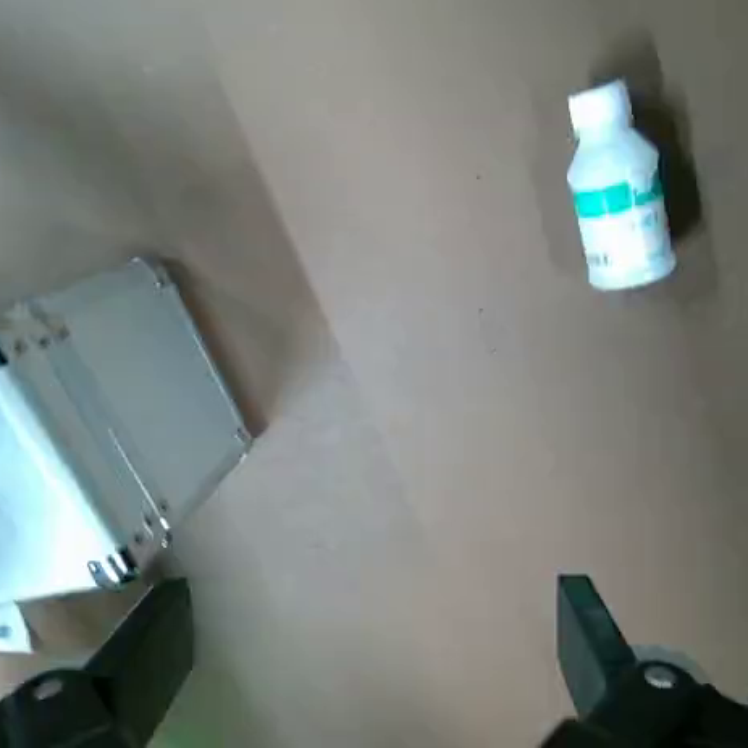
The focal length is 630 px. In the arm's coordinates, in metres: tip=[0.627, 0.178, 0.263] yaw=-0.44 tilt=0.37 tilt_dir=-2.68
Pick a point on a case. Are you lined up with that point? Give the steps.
Case: at (68, 420)
Where the gripper would land: (498, 290)
Offset right in the picture: about -0.207 m
Offset up in the picture: about -0.042 m
Picture right, in the arm's axes = (cos(yaw), sin(yaw)) = (cos(-0.44), sin(-0.44)) = (0.905, -0.426)
Picture up, in the arm's axes = (-sin(yaw), cos(yaw)) = (0.426, 0.905)
Move = offset right * picture right + offset up * picture up = -0.207 * (0.905, -0.426) + (-0.042) * (0.426, 0.905) = (-0.205, 0.050) m
New position = tip + move = (0.627, 0.178) + (-0.205, 0.050) = (0.422, 0.228) m
Length of the move = sqrt((-0.205)^2 + 0.050^2) = 0.211 m
Lined up (within 0.02 m)? 0.211 >= 0.02, so no
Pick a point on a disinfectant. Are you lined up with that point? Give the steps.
Disinfectant: at (614, 178)
Where the gripper would land: (498, 290)
Offset right in the picture: about 0.059 m
Offset up in the picture: about 0.073 m
Picture right, in the arm's axes = (cos(yaw), sin(yaw)) = (cos(-0.44), sin(-0.44)) = (0.905, -0.426)
Picture up, in the arm's axes = (-sin(yaw), cos(yaw)) = (0.426, 0.905)
Move = offset right * picture right + offset up * picture up = 0.059 * (0.905, -0.426) + 0.073 * (0.426, 0.905) = (0.084, 0.041) m
New position = tip + move = (0.627, 0.178) + (0.084, 0.041) = (0.711, 0.219) m
Length of the move = sqrt(0.084^2 + 0.041^2) = 0.093 m
Lined up (within 0.02 m)? 0.093 >= 0.02, so no
